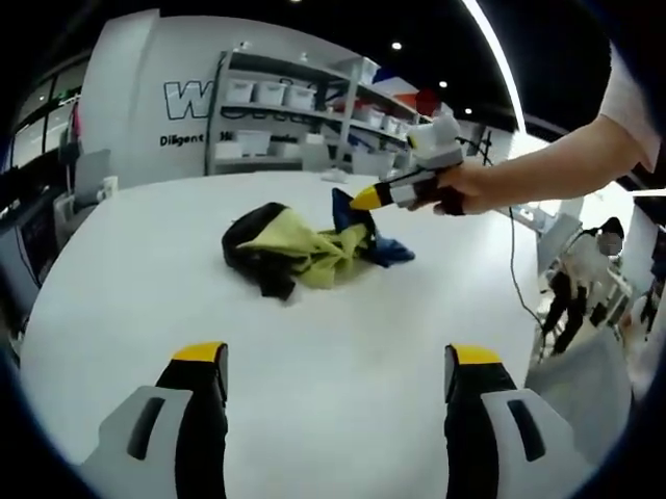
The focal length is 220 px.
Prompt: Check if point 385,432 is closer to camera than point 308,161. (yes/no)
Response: yes

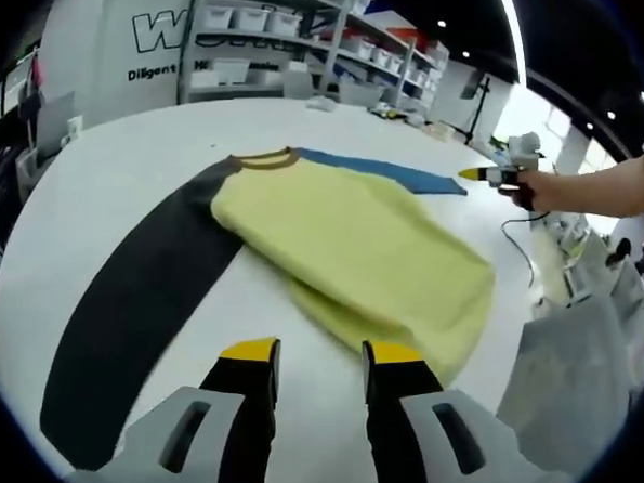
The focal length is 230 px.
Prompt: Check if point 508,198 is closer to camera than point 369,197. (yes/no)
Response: no

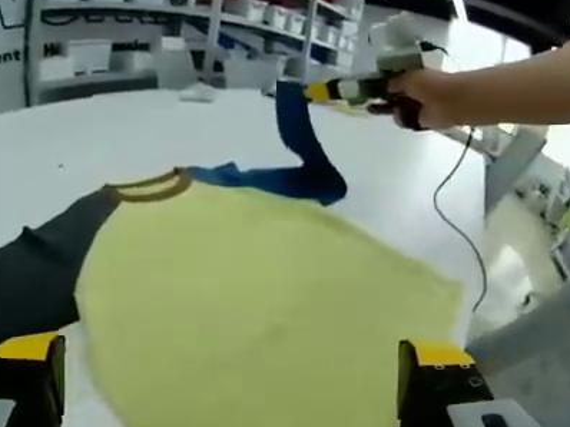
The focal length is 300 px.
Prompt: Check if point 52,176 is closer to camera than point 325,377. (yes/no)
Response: no

